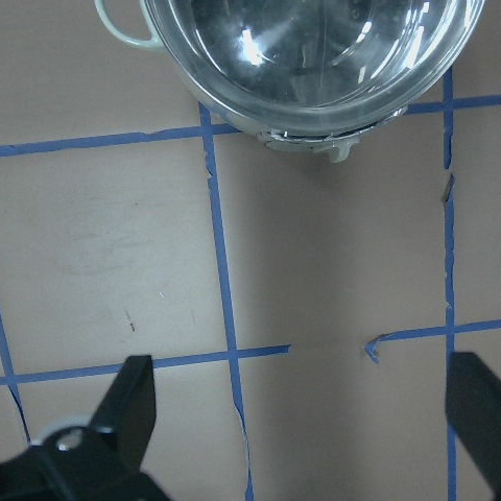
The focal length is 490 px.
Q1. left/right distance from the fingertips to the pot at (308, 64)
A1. 0.8 in right, more or less.

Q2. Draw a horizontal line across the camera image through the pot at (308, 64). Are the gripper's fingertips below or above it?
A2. In the camera image, the gripper's fingertips are below the pot at (308, 64).

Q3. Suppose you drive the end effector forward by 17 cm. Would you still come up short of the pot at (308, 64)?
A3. yep

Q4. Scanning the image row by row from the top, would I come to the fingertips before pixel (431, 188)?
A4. Nope.

